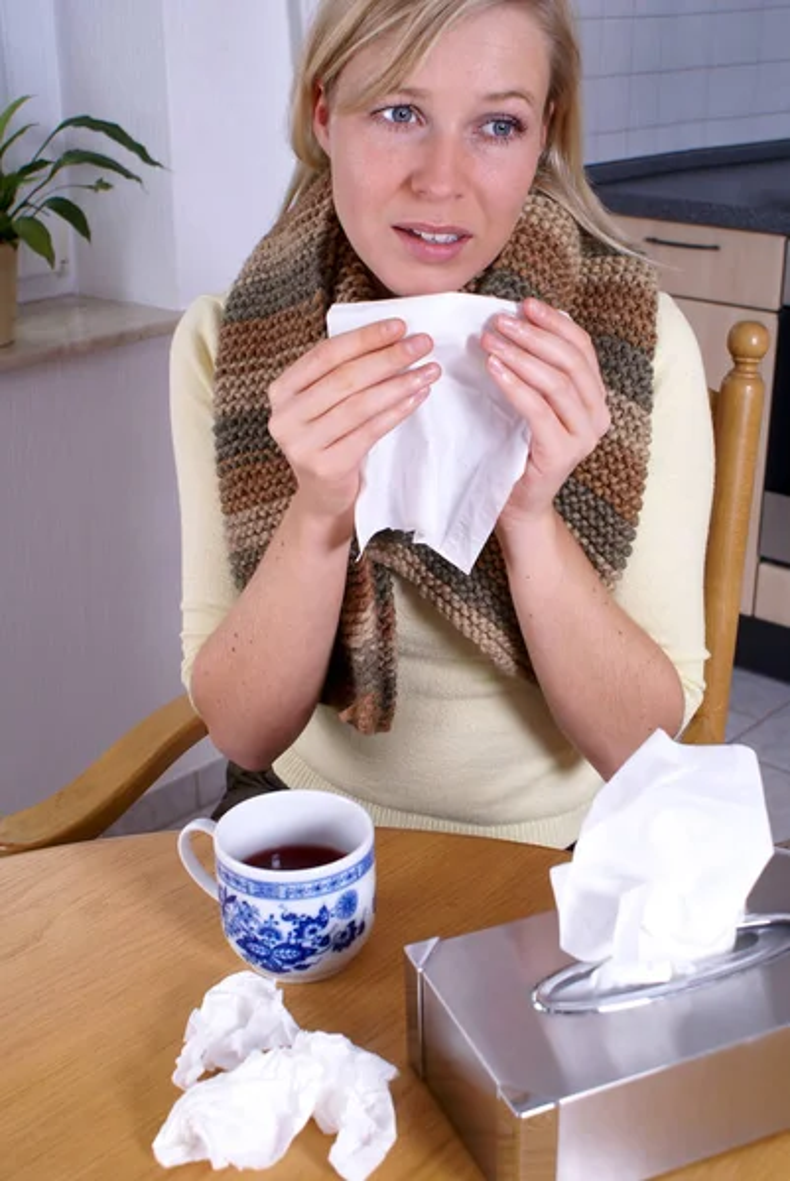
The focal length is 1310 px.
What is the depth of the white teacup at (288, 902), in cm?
71.8
